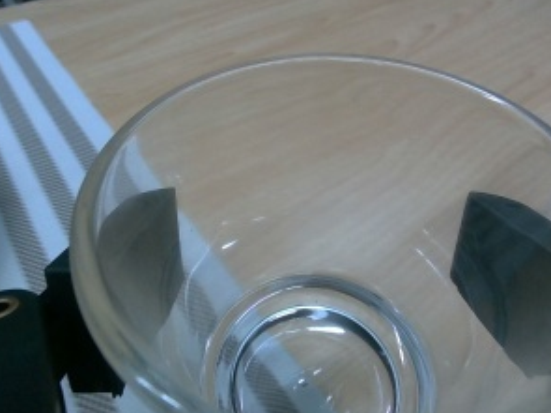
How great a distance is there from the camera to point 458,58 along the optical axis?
30.2 centimetres

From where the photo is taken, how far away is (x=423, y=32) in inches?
12.89

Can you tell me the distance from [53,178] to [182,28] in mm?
178

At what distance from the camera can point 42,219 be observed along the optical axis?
0.202 meters

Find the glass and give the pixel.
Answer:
[352,73]

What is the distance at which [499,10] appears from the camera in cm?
35.7

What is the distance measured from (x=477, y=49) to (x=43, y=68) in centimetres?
32.9

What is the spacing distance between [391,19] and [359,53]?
0.219 feet

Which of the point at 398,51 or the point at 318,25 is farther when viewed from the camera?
the point at 318,25

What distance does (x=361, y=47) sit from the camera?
1.025 ft

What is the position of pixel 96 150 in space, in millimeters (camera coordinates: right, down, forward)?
(-104, -33, 236)

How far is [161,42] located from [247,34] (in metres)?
0.068

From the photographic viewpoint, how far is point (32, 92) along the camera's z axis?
27.6 centimetres

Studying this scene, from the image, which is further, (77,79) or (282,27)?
(282,27)

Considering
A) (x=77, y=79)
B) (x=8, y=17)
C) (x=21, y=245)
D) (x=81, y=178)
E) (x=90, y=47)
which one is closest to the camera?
(x=21, y=245)

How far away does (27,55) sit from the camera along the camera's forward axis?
30.9 cm

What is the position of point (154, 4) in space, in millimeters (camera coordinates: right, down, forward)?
(-109, -182, 363)

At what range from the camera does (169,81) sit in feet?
0.928
